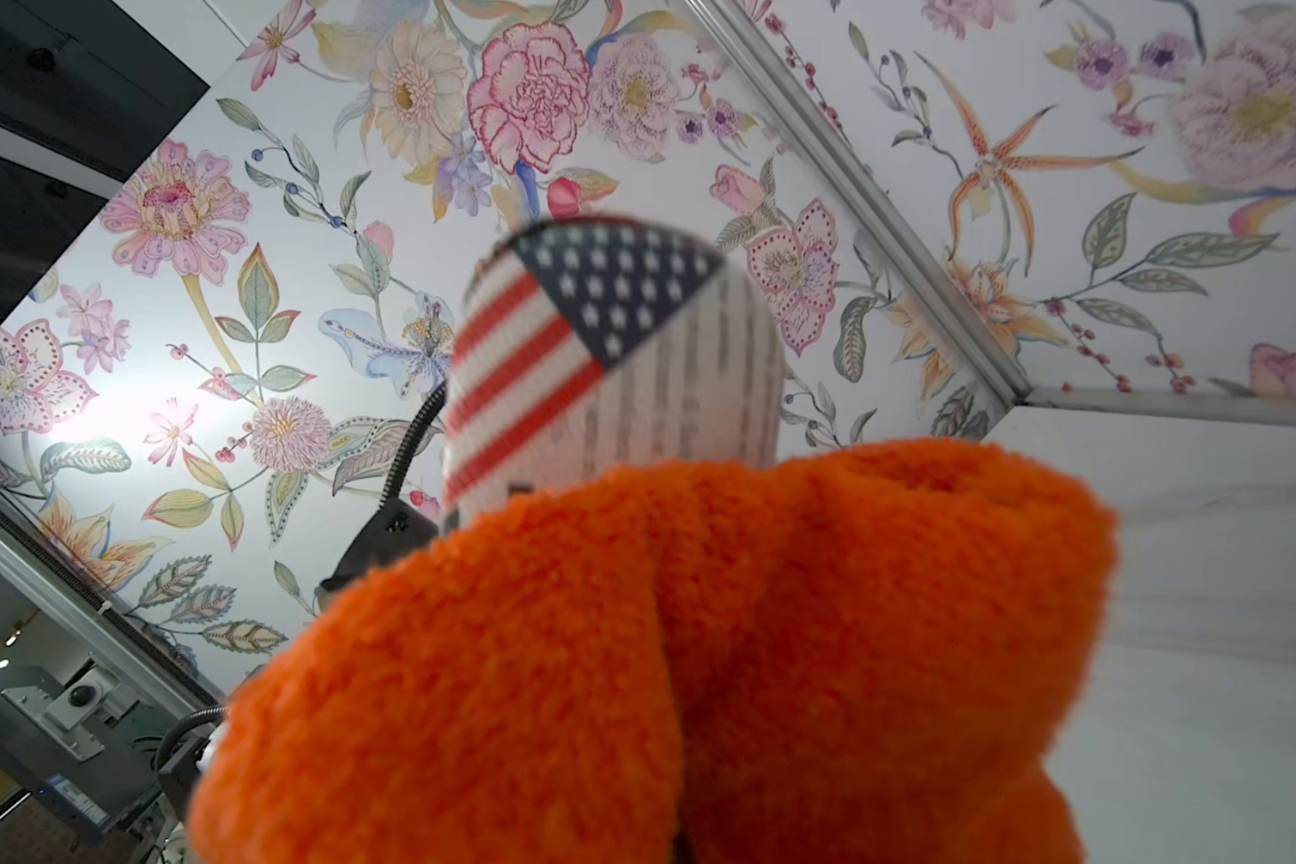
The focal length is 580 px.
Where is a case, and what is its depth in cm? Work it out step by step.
Pixel: (609, 357)
Opposite edges: (446, 388), (772, 318)
Size in the image = √((772 − 446)² + (388 − 318)²) = 333 px
Actual size ≈ 5.4 cm
Depth = focal length × actual size ÷ size in the image = 580 × 5.4 ÷ 333 = 9.4 cm
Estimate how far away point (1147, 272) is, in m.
0.527
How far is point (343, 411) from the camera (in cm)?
73.5
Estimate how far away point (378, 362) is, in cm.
73.1
